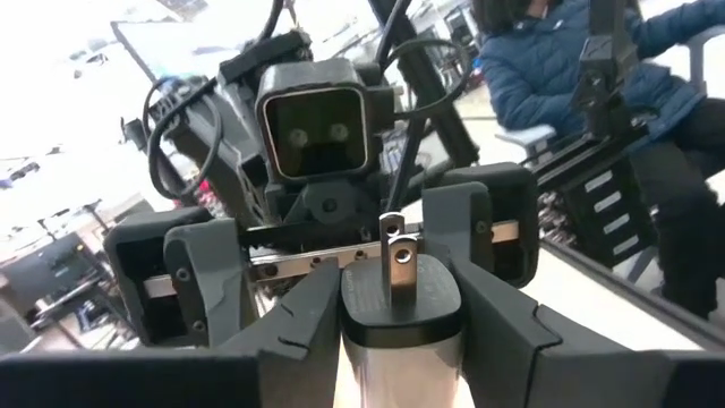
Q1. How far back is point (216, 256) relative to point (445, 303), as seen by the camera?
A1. 2.2 inches

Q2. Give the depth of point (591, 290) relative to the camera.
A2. 14.4 inches

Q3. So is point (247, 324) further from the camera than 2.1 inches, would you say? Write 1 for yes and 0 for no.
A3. 1

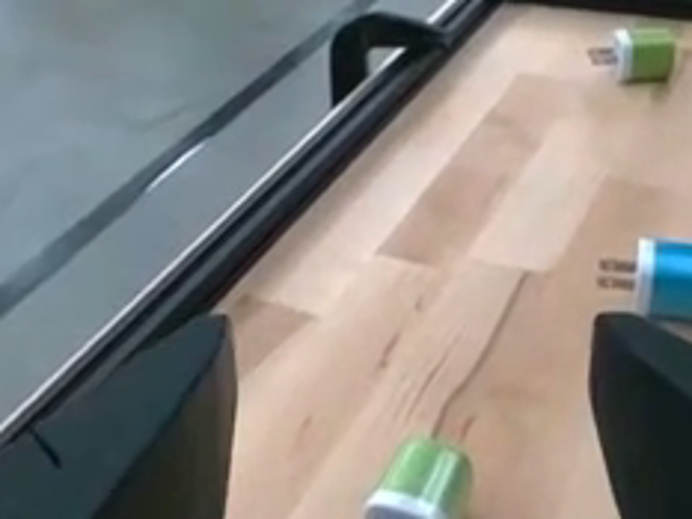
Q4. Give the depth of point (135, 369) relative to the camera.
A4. 3.5 inches

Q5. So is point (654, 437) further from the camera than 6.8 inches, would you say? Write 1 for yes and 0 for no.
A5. 0

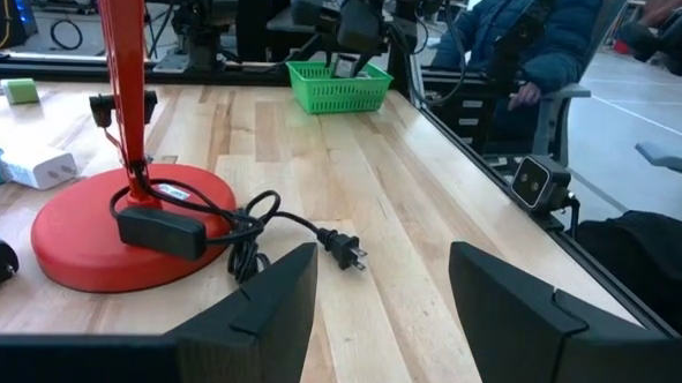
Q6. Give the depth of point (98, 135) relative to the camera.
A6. 18.2 inches

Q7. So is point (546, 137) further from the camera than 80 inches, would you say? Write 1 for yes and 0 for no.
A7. 0

